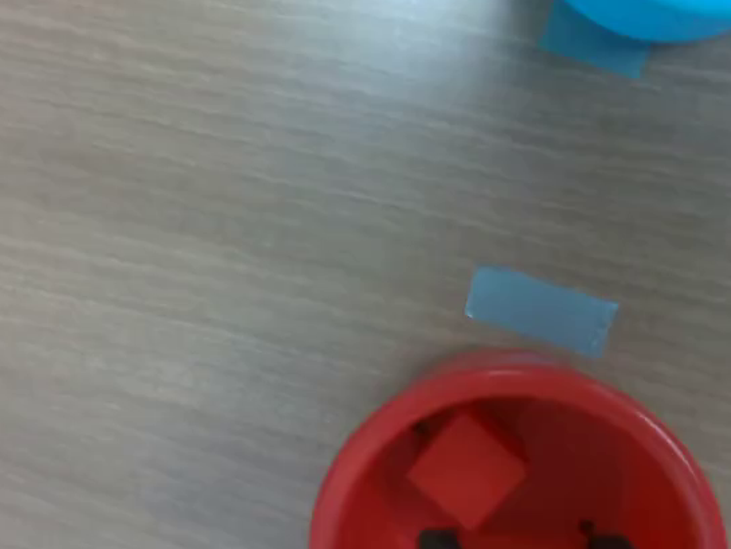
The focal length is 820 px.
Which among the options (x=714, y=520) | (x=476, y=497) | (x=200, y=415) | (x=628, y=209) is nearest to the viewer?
(x=714, y=520)

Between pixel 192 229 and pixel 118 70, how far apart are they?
5.5 centimetres

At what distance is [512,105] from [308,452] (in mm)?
128

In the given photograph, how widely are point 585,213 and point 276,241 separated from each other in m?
0.097

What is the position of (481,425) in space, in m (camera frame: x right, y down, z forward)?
(0.032, 0.042, 0.227)

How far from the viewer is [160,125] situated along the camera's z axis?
266 mm

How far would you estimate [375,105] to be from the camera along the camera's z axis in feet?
0.841

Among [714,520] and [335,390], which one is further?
[335,390]

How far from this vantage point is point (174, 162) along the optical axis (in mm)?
266

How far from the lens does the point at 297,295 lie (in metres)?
0.266

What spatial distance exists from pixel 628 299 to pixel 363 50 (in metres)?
0.111

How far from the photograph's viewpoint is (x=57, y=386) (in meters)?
0.279

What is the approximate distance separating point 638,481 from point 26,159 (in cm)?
21.6

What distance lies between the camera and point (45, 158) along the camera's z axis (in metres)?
0.272

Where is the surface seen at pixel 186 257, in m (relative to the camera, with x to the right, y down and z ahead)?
(-0.059, -0.005, 0.269)

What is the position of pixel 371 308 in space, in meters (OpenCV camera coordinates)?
(0.002, 0.011, 0.263)

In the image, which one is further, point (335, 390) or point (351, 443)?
point (335, 390)

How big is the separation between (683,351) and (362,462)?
0.118 m

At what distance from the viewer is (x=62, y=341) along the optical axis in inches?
10.92

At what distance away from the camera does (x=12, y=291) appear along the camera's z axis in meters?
0.278

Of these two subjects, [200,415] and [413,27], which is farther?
[200,415]

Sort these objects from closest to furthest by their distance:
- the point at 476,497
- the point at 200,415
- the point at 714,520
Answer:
the point at 714,520 < the point at 476,497 < the point at 200,415

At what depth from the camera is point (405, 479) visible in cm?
25.7
